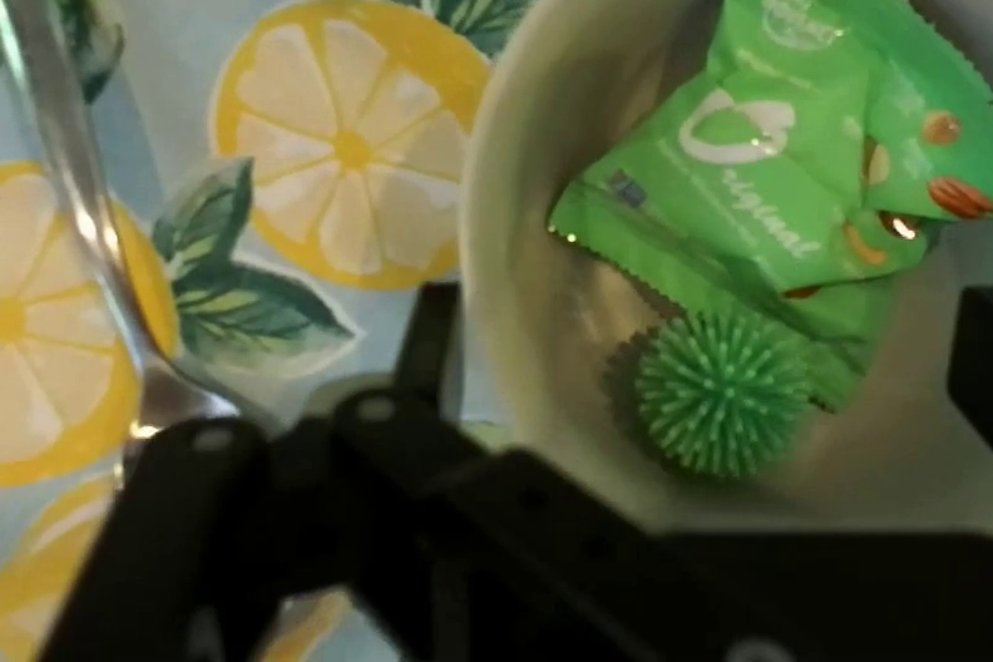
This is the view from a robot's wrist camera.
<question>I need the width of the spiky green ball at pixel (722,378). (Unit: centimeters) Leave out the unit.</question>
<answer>4.1</answer>
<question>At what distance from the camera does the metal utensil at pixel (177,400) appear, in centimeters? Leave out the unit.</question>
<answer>22.4</answer>
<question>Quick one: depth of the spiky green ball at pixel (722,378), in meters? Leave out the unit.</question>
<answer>0.206</answer>
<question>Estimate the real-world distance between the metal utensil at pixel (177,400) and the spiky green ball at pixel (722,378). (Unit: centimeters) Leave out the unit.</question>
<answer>13.1</answer>
